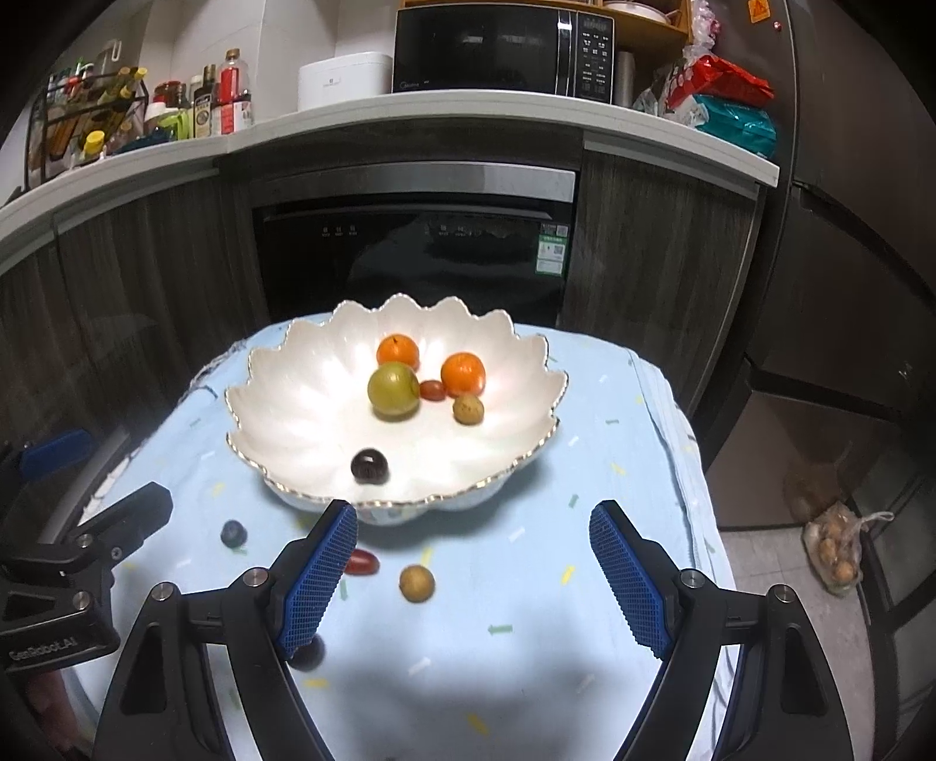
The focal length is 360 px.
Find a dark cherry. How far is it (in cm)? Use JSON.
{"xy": [368, 466], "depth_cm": 25.4}
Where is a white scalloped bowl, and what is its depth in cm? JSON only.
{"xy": [303, 413], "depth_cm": 31.7}
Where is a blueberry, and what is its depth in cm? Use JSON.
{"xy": [232, 532], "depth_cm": 20.9}
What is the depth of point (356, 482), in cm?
26.4
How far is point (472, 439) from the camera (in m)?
0.309
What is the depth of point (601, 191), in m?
0.448
